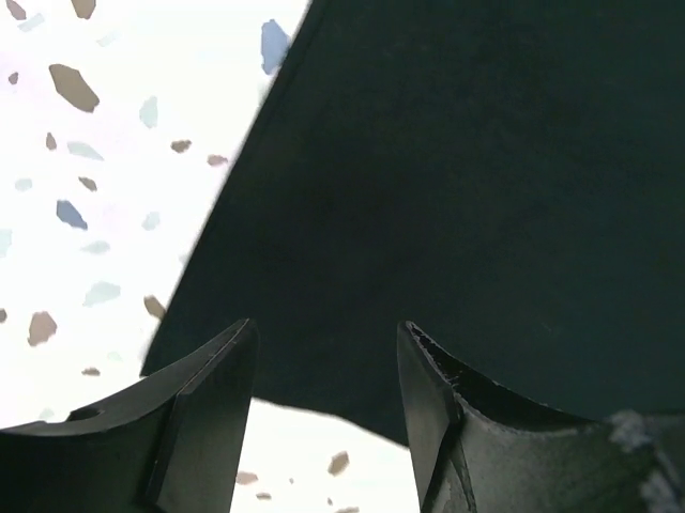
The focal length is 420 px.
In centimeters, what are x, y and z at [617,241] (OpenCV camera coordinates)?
(15.8, -1.1, 24.4)

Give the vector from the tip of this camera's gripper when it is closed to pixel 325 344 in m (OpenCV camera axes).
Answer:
(-0.005, 0.024, 0.088)

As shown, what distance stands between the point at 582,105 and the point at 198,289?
21.8 cm

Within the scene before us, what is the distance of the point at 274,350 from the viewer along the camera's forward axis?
0.232 meters

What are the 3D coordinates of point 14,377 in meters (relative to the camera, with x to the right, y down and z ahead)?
(-0.174, 0.061, 0.214)

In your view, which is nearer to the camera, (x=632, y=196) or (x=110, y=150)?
(x=110, y=150)

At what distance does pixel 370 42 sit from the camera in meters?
0.186

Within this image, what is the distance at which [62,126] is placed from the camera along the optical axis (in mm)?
178

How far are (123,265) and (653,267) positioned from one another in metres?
0.304

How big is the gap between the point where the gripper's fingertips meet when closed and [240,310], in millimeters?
87

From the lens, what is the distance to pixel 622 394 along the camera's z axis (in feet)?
0.955

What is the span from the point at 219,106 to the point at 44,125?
74mm

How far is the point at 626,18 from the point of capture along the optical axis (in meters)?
0.200

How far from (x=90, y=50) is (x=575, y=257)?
0.264 m

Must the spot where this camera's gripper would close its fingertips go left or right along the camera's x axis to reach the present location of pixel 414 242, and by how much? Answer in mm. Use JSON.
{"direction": "right", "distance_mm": 43}

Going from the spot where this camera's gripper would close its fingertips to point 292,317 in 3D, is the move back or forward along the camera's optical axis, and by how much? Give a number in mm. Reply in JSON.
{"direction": "forward", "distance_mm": 78}

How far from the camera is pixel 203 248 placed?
0.677 ft

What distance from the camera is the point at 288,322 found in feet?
0.745

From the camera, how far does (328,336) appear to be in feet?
0.769

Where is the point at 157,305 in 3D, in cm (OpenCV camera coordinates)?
(-9.9, 2.3, 21.4)

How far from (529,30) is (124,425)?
22.3 centimetres

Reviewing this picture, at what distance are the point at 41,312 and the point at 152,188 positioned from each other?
86 mm

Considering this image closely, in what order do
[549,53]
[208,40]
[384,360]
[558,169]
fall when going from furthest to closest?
[384,360]
[558,169]
[549,53]
[208,40]

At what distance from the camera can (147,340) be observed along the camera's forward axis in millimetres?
219

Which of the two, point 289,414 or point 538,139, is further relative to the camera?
point 289,414

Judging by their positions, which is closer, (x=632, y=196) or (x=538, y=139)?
(x=538, y=139)

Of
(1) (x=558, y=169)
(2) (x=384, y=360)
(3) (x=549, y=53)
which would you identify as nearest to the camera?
(3) (x=549, y=53)
